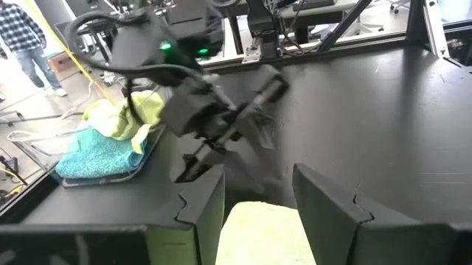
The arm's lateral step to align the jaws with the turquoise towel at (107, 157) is 0.223 metres to the left.
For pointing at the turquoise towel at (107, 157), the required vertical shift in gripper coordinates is down.
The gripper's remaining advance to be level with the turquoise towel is 0.252 metres.
